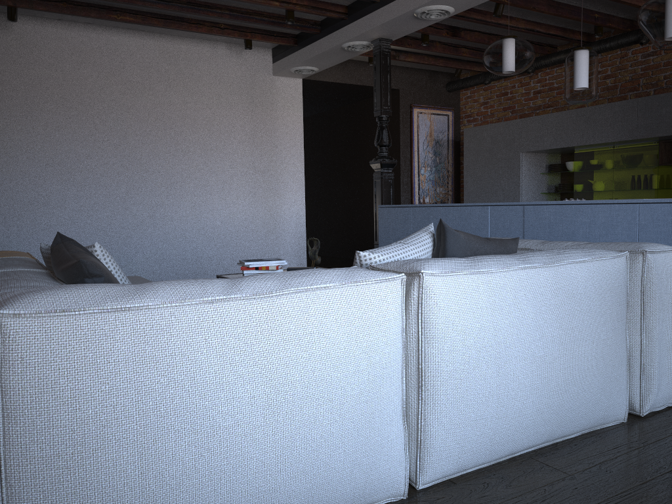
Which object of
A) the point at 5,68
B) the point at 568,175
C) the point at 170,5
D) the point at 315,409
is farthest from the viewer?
the point at 568,175

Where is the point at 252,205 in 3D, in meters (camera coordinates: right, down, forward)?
(-0.99, -0.61, 6.95)

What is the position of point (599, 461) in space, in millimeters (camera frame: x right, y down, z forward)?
(850, 664, 1878)

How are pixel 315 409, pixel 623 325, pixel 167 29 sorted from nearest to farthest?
pixel 315 409 < pixel 623 325 < pixel 167 29

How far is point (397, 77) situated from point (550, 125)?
2.39 metres

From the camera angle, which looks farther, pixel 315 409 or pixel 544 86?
pixel 544 86

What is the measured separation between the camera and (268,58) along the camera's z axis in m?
6.93

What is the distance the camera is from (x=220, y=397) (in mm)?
1318

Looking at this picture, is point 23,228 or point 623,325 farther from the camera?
point 23,228

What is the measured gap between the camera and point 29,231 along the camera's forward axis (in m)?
5.74

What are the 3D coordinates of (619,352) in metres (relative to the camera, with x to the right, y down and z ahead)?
(1.04, 0.35, 2.14)

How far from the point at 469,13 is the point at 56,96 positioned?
4144 millimetres

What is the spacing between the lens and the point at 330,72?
24.2ft

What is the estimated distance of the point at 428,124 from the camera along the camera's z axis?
8.19 meters

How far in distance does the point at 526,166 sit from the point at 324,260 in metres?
3.52

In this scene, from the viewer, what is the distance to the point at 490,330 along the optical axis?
1767mm

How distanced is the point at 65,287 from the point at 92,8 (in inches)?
194

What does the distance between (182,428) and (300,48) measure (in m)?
5.71

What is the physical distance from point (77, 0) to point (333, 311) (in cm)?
503

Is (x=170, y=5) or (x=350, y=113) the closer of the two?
(x=170, y=5)

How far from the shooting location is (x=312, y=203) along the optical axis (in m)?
10.2

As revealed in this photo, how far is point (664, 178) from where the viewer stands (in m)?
5.81

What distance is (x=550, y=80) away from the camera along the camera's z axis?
7179 millimetres
